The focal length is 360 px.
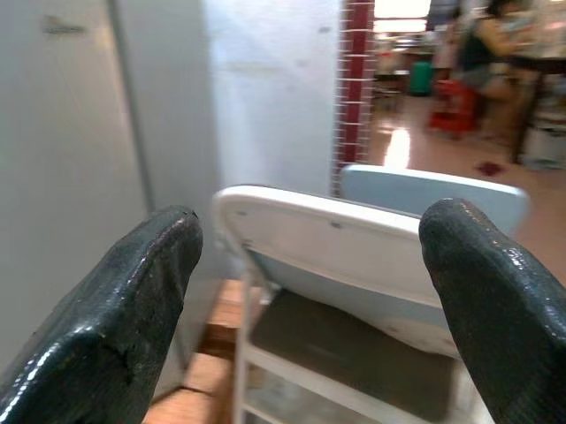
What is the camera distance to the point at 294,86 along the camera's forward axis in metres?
0.87

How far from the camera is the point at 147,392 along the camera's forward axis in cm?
7.0

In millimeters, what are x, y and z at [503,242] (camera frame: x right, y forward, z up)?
(46, 74, -7)

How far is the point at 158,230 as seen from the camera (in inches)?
3.17

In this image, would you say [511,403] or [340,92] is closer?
[511,403]

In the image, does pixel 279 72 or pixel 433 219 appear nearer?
pixel 433 219

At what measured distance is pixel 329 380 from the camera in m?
0.61

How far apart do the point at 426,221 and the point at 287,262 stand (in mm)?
432

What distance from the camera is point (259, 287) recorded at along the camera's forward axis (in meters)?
0.73

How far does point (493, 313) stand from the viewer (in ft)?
0.23

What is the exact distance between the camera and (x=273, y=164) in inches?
38.11

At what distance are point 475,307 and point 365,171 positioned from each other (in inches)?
28.91

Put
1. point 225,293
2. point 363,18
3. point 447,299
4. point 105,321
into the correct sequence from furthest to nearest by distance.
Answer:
point 225,293
point 363,18
point 447,299
point 105,321

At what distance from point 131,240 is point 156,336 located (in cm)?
2.0

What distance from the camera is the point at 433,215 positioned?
9.5 cm

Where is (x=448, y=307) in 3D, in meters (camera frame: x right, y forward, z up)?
(0.041, 0.088, -0.025)

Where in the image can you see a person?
(492, 39)

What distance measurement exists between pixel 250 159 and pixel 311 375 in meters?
0.57
